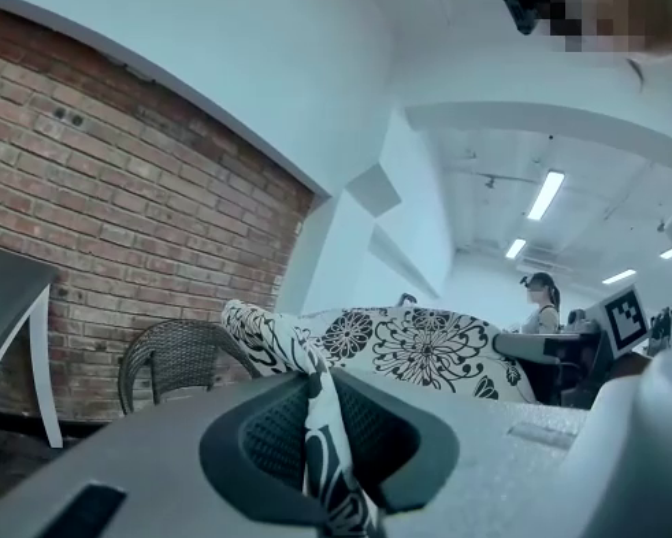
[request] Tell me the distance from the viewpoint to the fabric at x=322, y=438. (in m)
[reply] 0.082 metres
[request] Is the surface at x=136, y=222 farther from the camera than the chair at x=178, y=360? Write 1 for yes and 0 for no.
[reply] 0
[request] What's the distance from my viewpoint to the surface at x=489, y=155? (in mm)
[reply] 2167 millimetres
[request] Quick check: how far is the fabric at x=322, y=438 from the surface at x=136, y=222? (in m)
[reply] 0.837 metres
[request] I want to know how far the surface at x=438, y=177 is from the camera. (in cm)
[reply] 269.8 centimetres
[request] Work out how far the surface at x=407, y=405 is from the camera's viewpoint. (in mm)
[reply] 70 millimetres
